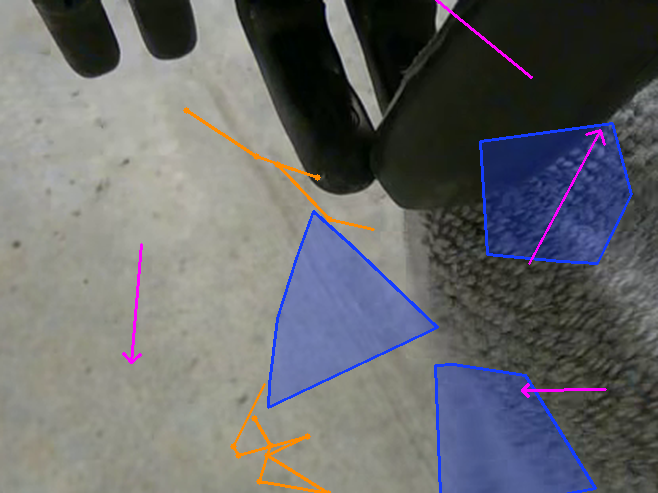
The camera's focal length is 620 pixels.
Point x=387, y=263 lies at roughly 26.5 inches from the camera.
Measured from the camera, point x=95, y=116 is 29.0 inches away.
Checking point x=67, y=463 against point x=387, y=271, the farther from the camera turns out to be point x=387, y=271.
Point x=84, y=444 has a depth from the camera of 22.8 inches.
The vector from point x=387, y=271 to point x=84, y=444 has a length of 13.2 inches.
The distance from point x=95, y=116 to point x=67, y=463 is 15.3 inches.
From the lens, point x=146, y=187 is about 27.5 inches away.
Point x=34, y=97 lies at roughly 29.4 inches from the camera.
